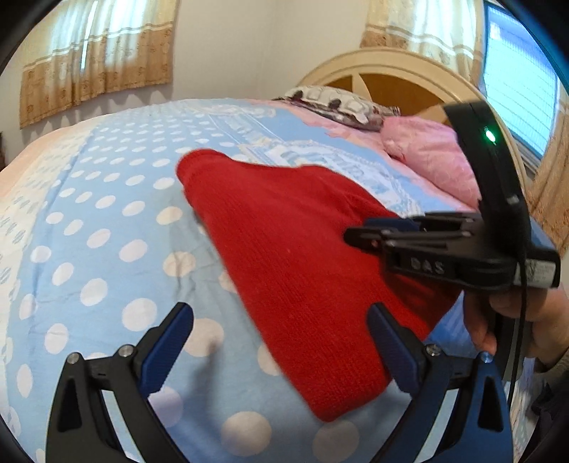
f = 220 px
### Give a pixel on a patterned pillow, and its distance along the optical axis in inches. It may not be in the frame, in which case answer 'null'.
(334,107), 33in

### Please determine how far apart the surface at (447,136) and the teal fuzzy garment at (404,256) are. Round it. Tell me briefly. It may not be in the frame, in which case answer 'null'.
null

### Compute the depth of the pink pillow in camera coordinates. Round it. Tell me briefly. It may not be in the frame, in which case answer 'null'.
Approximately 18in.

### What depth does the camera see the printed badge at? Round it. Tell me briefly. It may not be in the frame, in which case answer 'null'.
null

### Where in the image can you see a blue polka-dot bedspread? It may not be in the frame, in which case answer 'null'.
(107,232)

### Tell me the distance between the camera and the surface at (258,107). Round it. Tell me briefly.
That's 31in.

